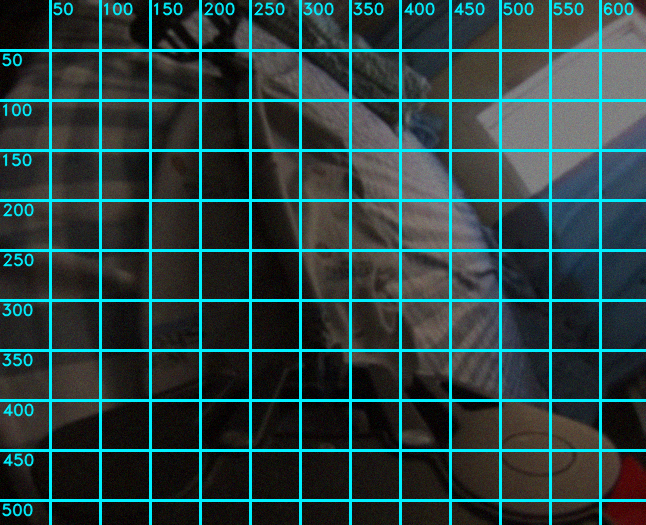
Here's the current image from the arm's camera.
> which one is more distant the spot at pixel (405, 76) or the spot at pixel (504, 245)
The spot at pixel (504, 245)
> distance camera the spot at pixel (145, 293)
~13.7 cm
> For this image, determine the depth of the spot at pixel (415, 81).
~82.7 cm
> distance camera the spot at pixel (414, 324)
~34.5 cm
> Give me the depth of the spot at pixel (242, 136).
~23.5 cm
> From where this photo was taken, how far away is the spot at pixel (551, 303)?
~100.4 cm
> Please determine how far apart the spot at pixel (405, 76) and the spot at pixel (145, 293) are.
~101.2 cm
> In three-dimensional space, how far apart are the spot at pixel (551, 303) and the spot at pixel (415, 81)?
~101.4 cm
